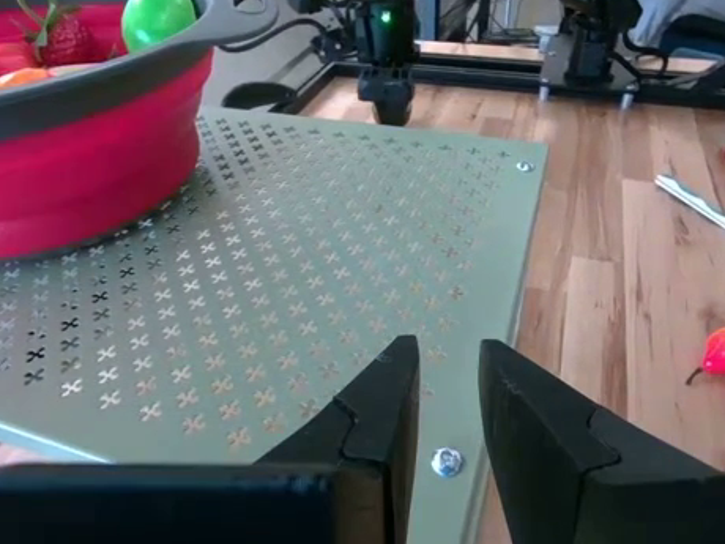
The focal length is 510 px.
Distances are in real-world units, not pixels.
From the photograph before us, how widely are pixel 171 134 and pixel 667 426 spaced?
0.326 meters

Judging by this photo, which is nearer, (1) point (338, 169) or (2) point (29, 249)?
(2) point (29, 249)

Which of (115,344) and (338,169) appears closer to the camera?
(115,344)

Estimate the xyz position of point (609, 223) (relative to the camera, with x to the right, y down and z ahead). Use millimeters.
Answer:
(233, -46, 465)

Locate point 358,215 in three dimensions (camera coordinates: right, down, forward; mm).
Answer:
(-1, -27, 241)

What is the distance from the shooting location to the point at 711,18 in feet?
5.272

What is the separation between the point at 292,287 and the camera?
0.205 meters

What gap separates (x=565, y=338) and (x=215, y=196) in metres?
0.262

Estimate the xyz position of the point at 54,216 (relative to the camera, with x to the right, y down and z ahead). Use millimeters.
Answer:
(-122, -22, 211)

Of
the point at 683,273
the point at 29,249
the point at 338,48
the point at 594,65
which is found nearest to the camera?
the point at 29,249

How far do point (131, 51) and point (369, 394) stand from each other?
0.889 feet

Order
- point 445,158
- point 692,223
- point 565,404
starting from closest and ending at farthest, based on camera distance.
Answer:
point 565,404
point 445,158
point 692,223

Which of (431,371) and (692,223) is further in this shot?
(692,223)

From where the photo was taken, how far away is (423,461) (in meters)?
0.145

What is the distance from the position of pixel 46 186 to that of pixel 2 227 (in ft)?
0.094

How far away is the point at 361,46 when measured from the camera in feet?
1.784

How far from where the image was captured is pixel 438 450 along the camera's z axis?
0.478 ft

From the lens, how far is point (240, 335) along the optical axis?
18.7cm

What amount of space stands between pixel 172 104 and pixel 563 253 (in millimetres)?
343

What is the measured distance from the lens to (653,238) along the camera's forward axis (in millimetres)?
441

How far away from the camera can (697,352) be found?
34.5cm

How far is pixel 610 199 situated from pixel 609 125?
168mm

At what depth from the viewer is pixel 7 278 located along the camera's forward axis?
22.0cm
